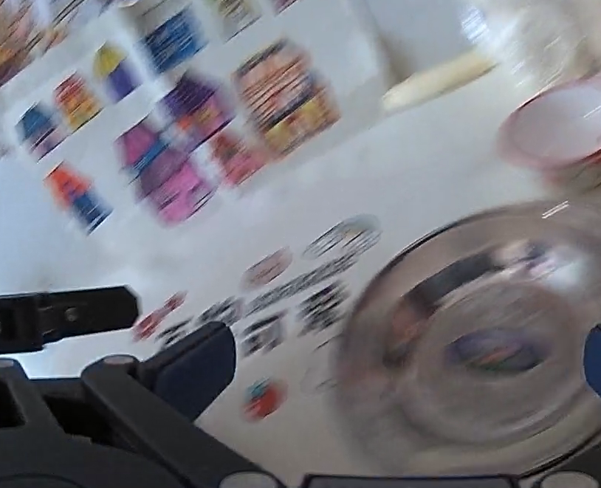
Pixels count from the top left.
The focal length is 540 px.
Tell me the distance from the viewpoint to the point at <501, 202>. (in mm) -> The camera is 345 millimetres from the point at <501, 202>.
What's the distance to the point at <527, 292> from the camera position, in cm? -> The depth is 26.1 centimetres.
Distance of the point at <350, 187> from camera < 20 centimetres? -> nope
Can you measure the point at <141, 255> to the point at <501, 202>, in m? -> Around 0.393 metres, point to point.
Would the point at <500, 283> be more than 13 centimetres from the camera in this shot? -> yep
